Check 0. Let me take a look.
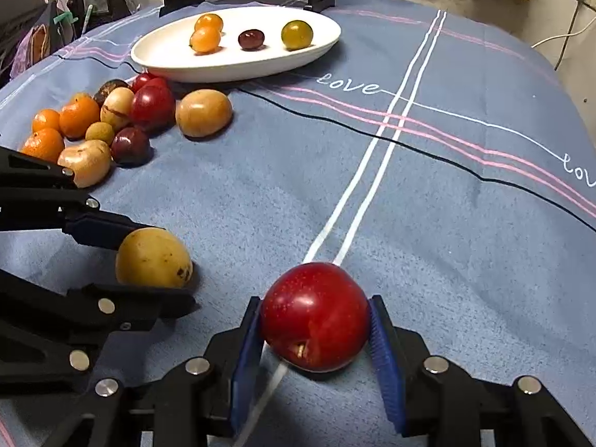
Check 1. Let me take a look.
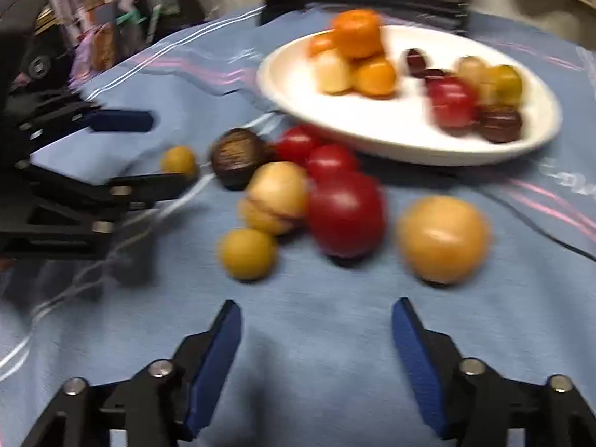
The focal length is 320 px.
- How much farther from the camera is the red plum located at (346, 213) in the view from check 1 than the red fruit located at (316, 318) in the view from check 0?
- 2 in
